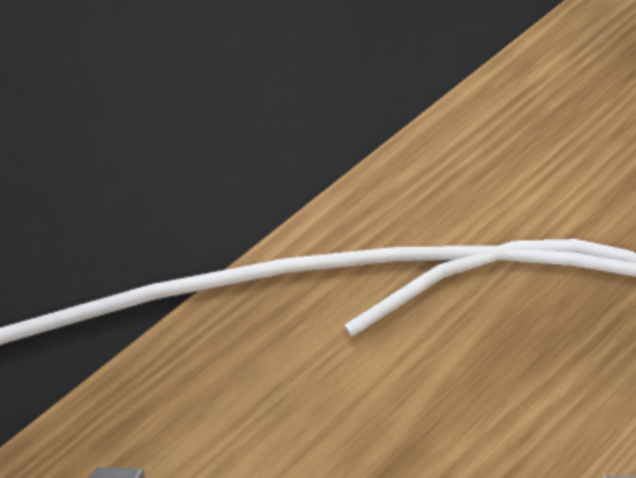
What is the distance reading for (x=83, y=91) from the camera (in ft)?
0.598

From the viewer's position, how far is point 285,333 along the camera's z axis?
16.1 cm

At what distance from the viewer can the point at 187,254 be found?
168mm

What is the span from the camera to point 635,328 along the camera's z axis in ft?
0.538

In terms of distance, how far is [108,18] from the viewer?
0.190m

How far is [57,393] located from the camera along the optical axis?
156 millimetres

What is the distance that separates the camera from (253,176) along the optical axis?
17.6 centimetres

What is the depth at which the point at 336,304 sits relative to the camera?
0.537 feet
